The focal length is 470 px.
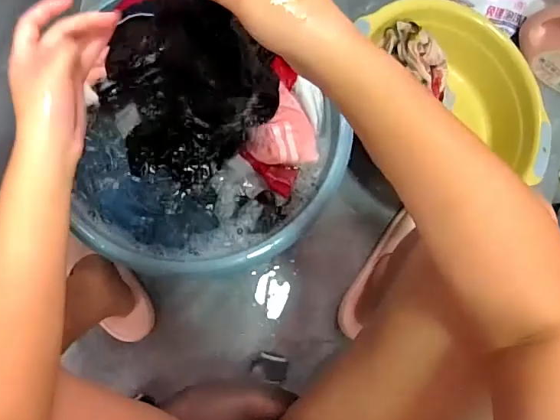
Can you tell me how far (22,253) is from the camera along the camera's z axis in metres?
0.299

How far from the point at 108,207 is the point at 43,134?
1.077ft

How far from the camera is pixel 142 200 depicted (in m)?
0.639

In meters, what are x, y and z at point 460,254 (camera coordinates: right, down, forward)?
(0.113, 0.025, 0.276)

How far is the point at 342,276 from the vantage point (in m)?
0.790

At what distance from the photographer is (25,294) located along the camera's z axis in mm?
294

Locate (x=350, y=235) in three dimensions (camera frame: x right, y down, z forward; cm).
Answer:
(12.2, 4.1, 80.1)

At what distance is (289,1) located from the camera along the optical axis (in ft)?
0.849

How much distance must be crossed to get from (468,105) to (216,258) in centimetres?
56.1

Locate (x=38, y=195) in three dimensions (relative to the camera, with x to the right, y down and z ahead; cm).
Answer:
(-17.3, -1.2, 30.8)

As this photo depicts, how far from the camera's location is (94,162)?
2.093ft

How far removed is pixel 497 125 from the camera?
0.822 metres

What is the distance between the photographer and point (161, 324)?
2.460 feet

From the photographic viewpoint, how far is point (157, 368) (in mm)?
720
